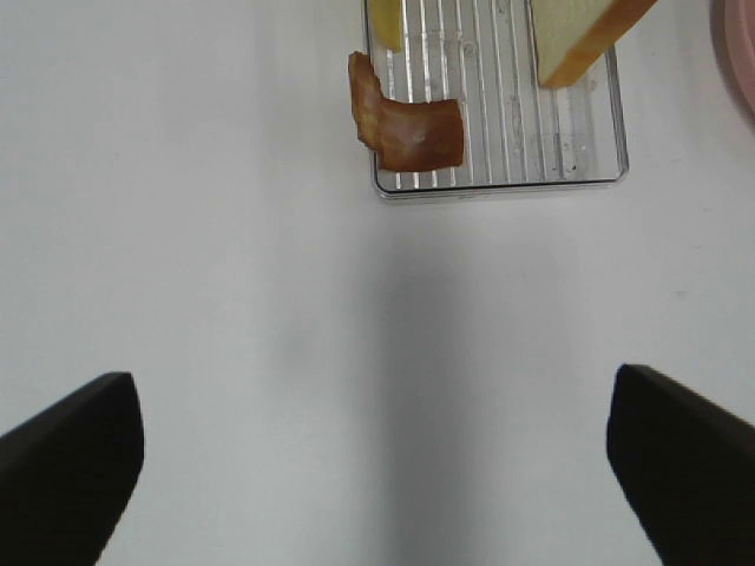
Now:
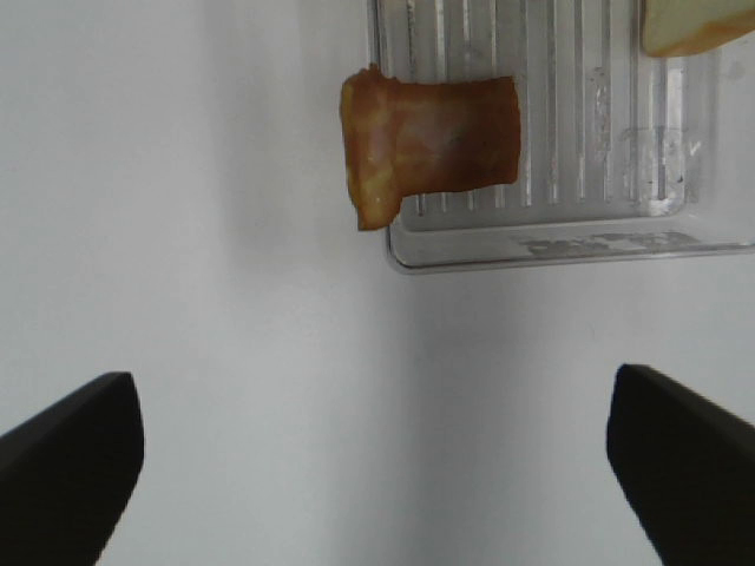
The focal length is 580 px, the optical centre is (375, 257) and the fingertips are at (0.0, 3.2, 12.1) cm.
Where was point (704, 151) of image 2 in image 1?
[588, 151]
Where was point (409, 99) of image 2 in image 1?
[390, 109]
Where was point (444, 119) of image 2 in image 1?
[412, 125]
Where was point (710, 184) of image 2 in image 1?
[593, 169]
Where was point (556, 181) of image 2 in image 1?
[489, 167]
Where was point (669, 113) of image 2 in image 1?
[561, 125]
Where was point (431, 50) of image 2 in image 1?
[403, 83]
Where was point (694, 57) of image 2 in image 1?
[573, 87]
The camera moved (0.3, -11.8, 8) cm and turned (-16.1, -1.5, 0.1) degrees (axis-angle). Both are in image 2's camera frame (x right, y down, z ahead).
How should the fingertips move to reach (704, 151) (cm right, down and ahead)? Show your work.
Same point in image 1: (588, 151)
Lens distortion: small
Without the rotation = (588, 151) rotated by (16.1, 1.5, -0.1) degrees = (627, -34)
Disparity in y = -34 − 151 = -185 px
Pixels from centre = -34 − 257 = -291 px
Depth = (focal length × move down − pixels from centre × move ahead) ÷ disparity = (580 × (-11.8) − (-291) × 8) ÷ (-185) = (-6844 − (-2328)) ÷ (-185) = -4516 ÷ (-185) = 24.4 cm
Right of the camera ≈ 13.7 cm
Down from the camera ≈ -4.4 cm
Offset = (right, down, depth) − fingertips = (13.7, -4.4, 24.4) − (0.0, 3.2, 12.1) = (13.7, -7.6, 12.3) cm
If I closed now, would that point be between the fingertips? no
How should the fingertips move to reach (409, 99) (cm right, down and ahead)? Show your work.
Same point in image 1: (390, 109)
Lens distortion: small
Without the rotation = (390, 109) rotated by (16.1, 1.5, -0.1) degrees = (408, -84)
Disparity in y = -84 − 99 = -183 px
Pixels from centre = -84 − 257 = -341 px
Depth = (focal length × move down − pixels from centre × move ahead) ÷ disparity = (580 × (-11.8) − (-341) × 8) ÷ (-183) = (-6844 − (-2728)) ÷ (-183) = -4116 ÷ (-183) = 22.5 cm
Right of the camera = (x − centre x) × depth ÷ focal length = (409 − 375) × 22.5 ÷ 580 = 1.3 cm
Down from the camera = (y − centre y) × depth ÷ focal length = (99 − 257) × 22.5 ÷ 580 = -6.1 cm
Offset = (right, down, depth) − fingertips = (1.3, -6.1, 22.5) − (0.0, 3.2, 12.1) = (1.3, -9.3, 10.4) cm
If I closed now, would that point be between the fingertips? no
